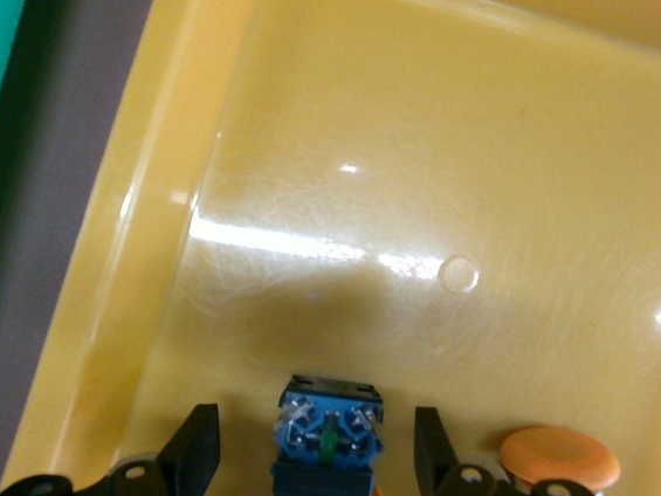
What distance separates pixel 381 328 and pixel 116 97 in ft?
0.450

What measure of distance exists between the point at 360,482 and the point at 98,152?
0.155 m

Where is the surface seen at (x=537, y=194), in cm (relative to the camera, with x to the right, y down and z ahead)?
(8.4, -2.2, 18.1)

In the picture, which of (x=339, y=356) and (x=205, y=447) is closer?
(x=205, y=447)

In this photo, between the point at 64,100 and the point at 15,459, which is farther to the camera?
the point at 64,100

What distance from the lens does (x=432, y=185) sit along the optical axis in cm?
18.0

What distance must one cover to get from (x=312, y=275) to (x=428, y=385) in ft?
0.207

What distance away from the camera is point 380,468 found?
174 mm

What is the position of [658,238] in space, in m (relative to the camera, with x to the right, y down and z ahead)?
(0.136, -0.004, 0.181)

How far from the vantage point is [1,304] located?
0.175 m

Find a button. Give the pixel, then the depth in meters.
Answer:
(326, 454), 0.148 meters

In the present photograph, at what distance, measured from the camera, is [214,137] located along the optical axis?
0.179 m

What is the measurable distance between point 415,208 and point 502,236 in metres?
0.037

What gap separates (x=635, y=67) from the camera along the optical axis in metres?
0.185

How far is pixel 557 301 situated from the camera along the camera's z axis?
0.178 metres

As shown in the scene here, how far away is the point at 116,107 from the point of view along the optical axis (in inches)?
7.10

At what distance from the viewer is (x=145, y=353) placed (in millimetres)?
172
